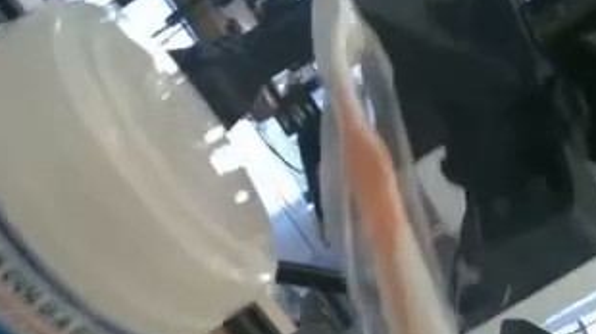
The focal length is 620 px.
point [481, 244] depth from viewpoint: 9.9 inches
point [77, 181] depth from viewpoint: 6.1 inches
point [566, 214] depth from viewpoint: 9.3 inches
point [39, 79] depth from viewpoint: 6.2 inches
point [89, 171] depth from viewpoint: 6.1 inches
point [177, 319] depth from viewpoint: 6.8 inches
